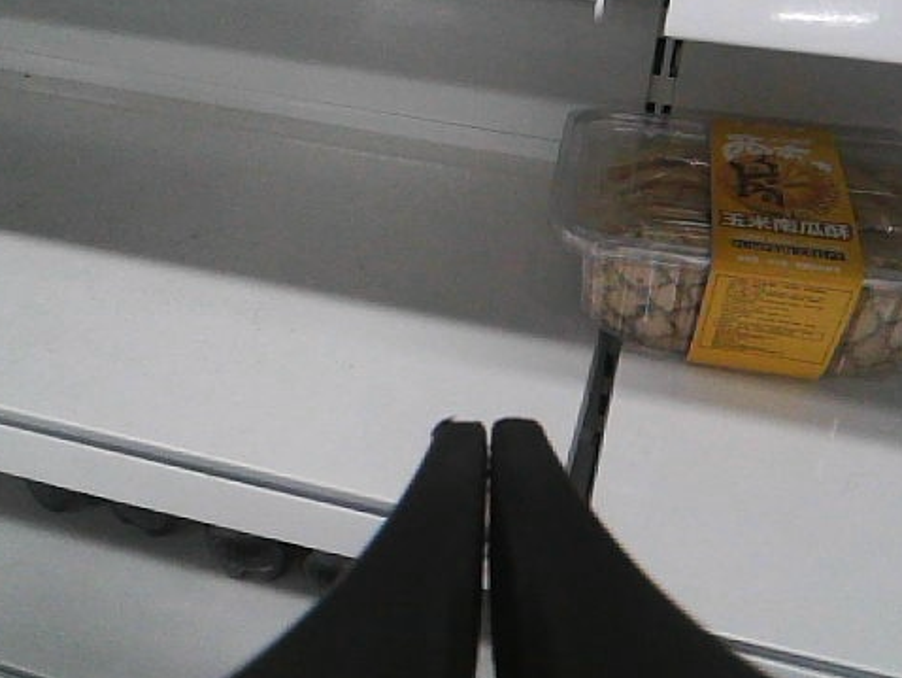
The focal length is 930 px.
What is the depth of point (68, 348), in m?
0.537
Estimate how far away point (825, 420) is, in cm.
50.0
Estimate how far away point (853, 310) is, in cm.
46.8
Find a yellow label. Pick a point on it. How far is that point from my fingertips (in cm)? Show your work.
Where the fingertips would meet: at (489, 484), depth ≈ 12.0 cm
Yellow label: at (785, 276), depth ≈ 46.2 cm
Forward = object depth - fingertip depth = 46.2 - 12.0 = 34.2 cm
Right of the fingertips ≈ 14.7 cm
Down from the fingertips ≈ -1.8 cm
Distance = √(forward² + right² + down²) = √(34.2² + 14.7² + (-1.8)²) = 37.3 cm
